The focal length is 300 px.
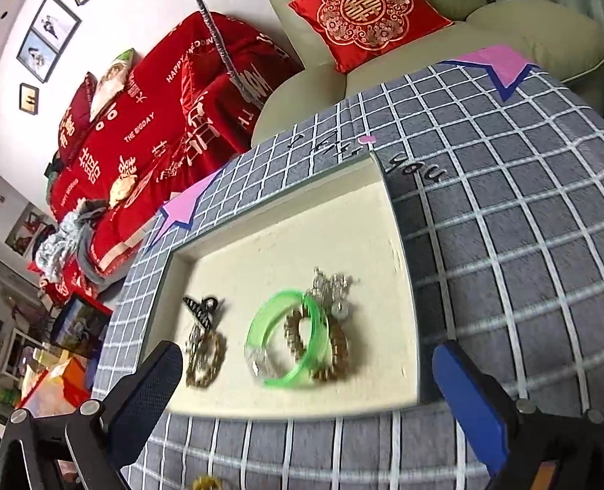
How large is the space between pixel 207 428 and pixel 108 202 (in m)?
2.08

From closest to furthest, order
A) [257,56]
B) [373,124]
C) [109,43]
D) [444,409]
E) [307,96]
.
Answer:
[444,409] → [373,124] → [307,96] → [257,56] → [109,43]

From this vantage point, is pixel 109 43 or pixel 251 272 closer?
pixel 251 272

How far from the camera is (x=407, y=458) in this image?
0.13 metres

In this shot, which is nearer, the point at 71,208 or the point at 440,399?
the point at 440,399

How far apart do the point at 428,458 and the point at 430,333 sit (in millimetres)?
81

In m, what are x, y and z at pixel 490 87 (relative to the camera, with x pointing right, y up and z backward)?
(0.225, 0.193, -0.267)

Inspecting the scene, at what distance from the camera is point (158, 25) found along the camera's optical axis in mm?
1273

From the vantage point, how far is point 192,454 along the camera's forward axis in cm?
21.1

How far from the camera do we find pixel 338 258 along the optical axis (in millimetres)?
250

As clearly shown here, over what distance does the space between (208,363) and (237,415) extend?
0.224 ft

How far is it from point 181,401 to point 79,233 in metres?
1.92

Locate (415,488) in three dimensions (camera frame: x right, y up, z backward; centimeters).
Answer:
(6.4, -13.8, -11.8)

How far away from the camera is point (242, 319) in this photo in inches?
10.71

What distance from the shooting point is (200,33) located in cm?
116.2

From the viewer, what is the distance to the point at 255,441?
19.1 centimetres

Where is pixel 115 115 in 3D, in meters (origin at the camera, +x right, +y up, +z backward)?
(-1.171, 0.829, -1.477)

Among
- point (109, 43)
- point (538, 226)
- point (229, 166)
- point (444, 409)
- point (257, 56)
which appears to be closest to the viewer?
point (444, 409)

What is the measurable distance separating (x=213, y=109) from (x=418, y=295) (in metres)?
0.86

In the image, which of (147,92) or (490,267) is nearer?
(490,267)

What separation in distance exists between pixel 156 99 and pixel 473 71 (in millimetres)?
1631

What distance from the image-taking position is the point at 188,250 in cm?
37.5

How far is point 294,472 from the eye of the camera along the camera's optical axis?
0.16 meters
